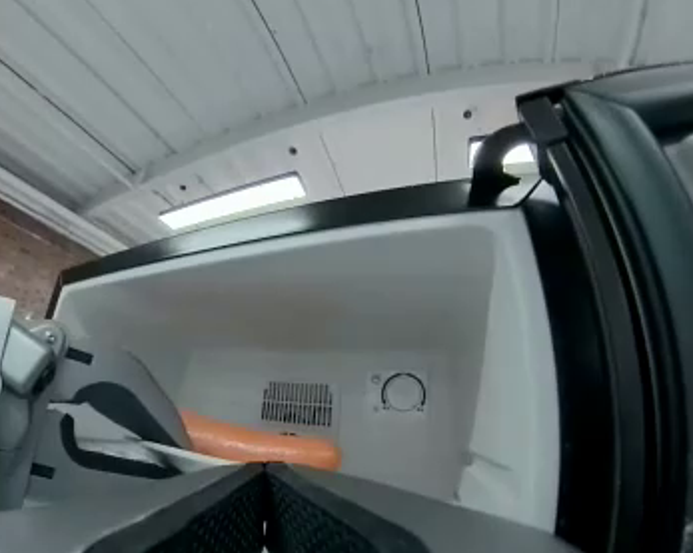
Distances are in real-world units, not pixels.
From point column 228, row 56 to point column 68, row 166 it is 174 cm.
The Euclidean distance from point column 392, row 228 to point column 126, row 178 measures 263 cm.
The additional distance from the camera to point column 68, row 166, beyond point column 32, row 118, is 48 cm.
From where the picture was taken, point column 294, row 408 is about 32 cm away.
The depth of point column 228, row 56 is 143 cm.
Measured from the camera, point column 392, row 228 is 15 cm away.
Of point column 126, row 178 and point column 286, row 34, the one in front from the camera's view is point column 286, row 34.
